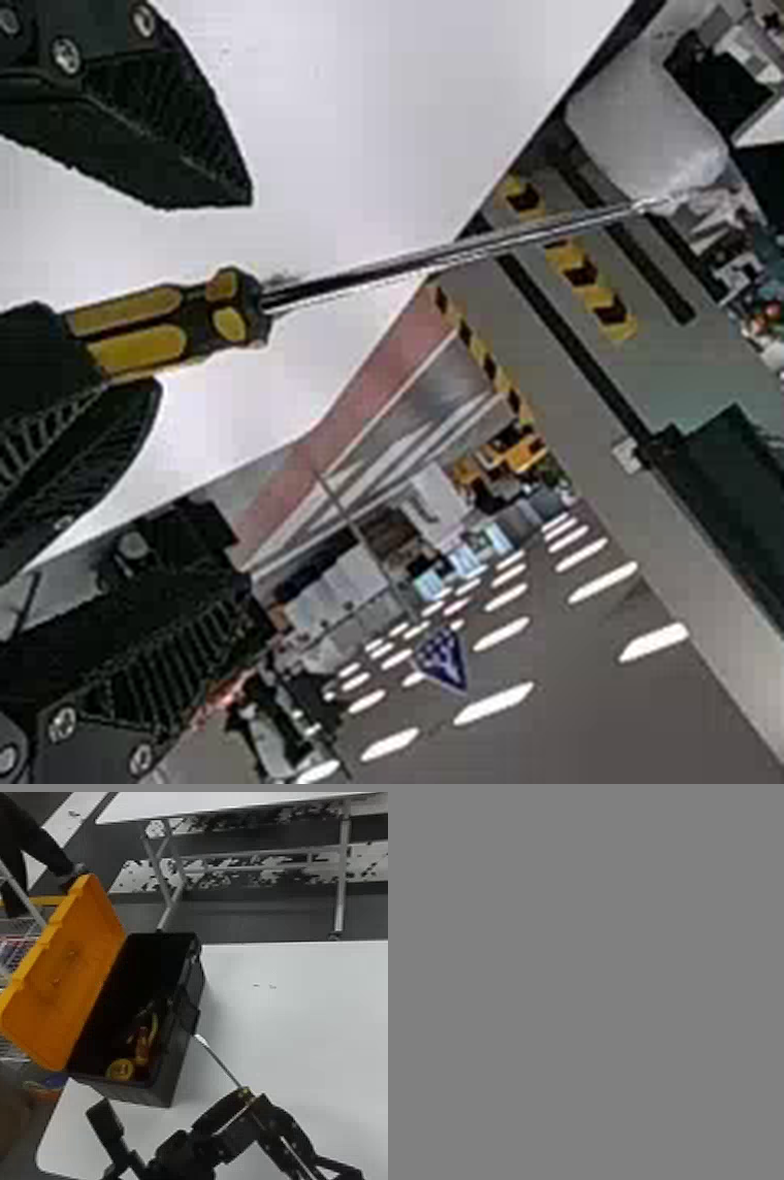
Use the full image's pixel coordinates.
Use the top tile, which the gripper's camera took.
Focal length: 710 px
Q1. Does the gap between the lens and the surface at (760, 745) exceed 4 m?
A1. No

